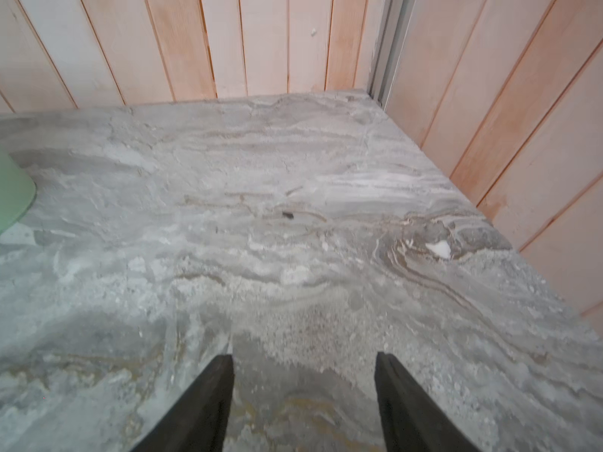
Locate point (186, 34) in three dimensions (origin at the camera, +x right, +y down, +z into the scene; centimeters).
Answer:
(-15.5, -24.2, 34.1)

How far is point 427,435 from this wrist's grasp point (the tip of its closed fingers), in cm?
4.6

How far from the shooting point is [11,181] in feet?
0.722

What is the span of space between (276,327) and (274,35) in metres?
0.377

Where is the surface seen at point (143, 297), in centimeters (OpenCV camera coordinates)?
(-11.3, 4.8, 18.5)

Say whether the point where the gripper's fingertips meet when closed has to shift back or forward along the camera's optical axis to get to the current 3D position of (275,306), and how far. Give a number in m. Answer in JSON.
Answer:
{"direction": "forward", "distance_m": 0.089}

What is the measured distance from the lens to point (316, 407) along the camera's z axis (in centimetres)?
14.7

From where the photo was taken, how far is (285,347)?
0.548 feet

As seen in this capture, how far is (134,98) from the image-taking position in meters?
0.371

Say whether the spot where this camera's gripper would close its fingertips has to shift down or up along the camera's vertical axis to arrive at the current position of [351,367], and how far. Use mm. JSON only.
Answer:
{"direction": "down", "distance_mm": 34}

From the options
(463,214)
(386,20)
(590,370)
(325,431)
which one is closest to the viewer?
(325,431)

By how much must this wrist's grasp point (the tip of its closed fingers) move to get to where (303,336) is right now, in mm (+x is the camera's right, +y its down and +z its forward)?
(-1, 20, 76)

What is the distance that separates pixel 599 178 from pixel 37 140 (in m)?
0.568

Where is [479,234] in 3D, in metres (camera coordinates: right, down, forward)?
(0.168, 0.007, 0.235)

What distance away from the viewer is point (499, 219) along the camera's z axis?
0.290 meters

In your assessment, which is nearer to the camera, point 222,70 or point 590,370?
point 590,370

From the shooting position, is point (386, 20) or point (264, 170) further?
point (386, 20)

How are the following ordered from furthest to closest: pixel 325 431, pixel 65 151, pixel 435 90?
1. pixel 435 90
2. pixel 65 151
3. pixel 325 431

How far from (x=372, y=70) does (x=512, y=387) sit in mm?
437

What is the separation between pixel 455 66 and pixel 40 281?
0.458 m

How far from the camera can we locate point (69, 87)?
344 millimetres

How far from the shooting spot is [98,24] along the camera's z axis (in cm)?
31.4

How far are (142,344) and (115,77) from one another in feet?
1.168

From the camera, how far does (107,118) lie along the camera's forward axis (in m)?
0.340

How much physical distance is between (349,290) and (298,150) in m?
0.183

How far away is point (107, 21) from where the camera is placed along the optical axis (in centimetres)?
31.4

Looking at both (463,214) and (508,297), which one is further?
(463,214)
